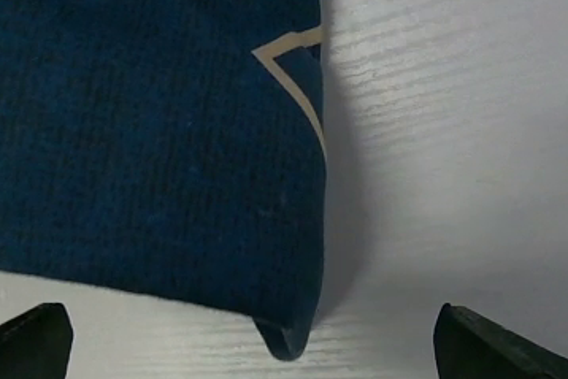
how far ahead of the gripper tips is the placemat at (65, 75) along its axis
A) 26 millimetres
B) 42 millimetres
B
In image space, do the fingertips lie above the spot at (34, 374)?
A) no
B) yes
B
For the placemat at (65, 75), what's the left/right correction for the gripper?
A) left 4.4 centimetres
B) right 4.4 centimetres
A
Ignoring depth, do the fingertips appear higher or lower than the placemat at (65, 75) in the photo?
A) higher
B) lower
B
